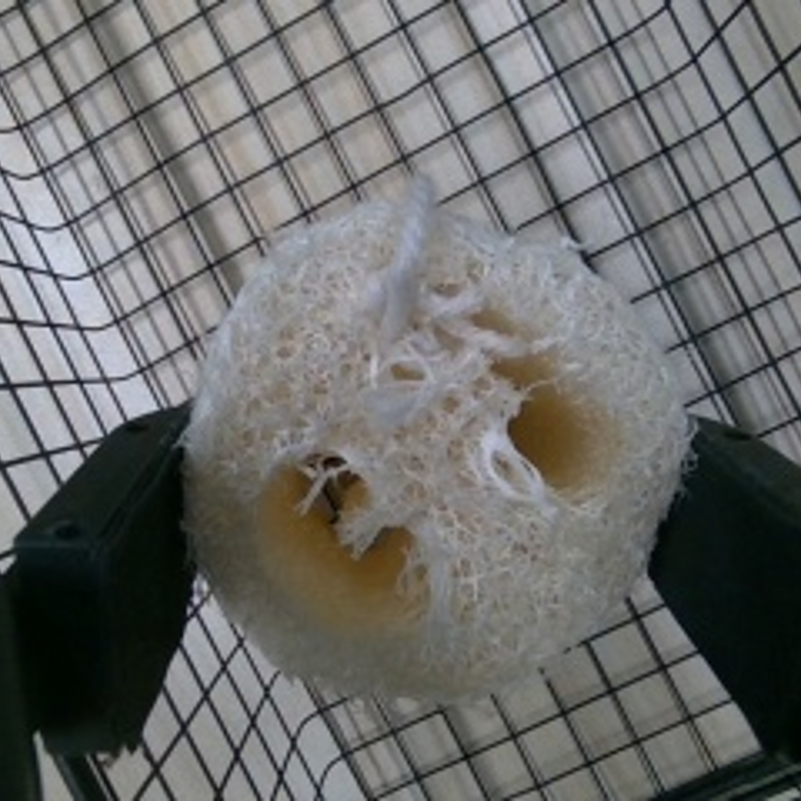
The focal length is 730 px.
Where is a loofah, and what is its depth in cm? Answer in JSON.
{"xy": [438, 432], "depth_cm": 7.0}
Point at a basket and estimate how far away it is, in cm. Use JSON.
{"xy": [38, 165], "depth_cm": 17.4}
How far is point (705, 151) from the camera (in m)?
0.16
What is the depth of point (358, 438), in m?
0.07
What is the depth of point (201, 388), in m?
0.07
